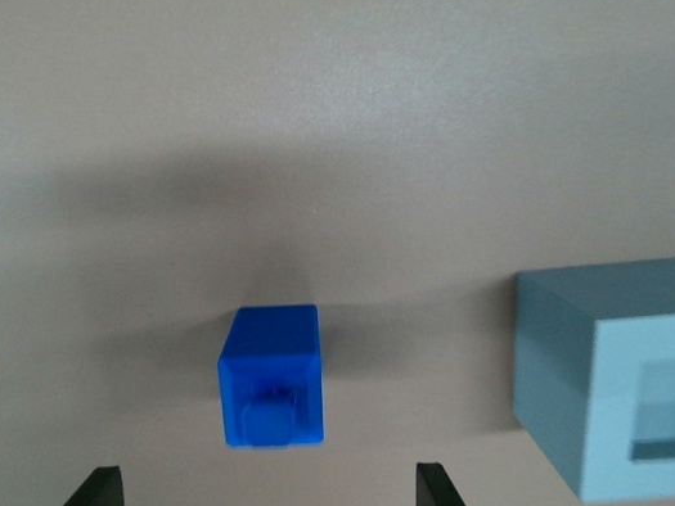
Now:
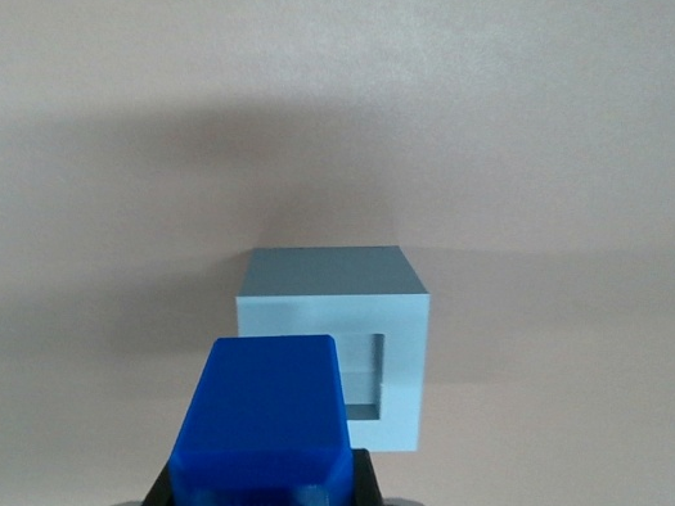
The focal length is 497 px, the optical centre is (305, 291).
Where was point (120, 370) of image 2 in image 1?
[358, 420]
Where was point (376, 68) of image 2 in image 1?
[668, 67]
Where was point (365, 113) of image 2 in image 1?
[653, 117]
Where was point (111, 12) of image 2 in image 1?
[385, 29]
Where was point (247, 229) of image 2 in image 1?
[514, 253]
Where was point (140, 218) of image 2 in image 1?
[398, 250]
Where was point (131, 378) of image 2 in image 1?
[370, 428]
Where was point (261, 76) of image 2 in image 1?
[542, 86]
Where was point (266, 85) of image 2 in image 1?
[547, 95]
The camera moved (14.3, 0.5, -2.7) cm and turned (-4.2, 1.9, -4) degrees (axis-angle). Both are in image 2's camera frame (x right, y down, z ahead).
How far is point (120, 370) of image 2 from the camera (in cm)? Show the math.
Match in image 1: (358, 420)
Lens distortion: small
Without the rotation = (358, 420) rotated by (4.2, -1.9, 4) degrees = (333, 384)
Disparity in x = 333 - 120 = 213 px
Pixels from centre = 333 - 305 = 28 px
Depth = (focal length * move right - pixels from centre * move ahead) / disparity = (497 * 14.3 - 28 * (-2.7)) / 213 = (7107.1 - (-75.6)) / 213 = 7182.7 / 213 = 33.7 cm
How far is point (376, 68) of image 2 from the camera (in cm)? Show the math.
Match in image 1: (668, 67)
Lens distortion: small
Without the rotation = (668, 67) rotated by (4.2, -1.9, 4) degrees = (671, 54)
Disparity in x = 671 - 376 = 295 px
Pixels from centre = 671 - 305 = 366 px
Depth = (focal length * move right - pixels from centre * move ahead) / disparity = (497 * 14.3 - 366 * (-2.7)) / 295 = (7107.1 - (-988.2)) / 295 = 8095.3 / 295 = 27.4 cm
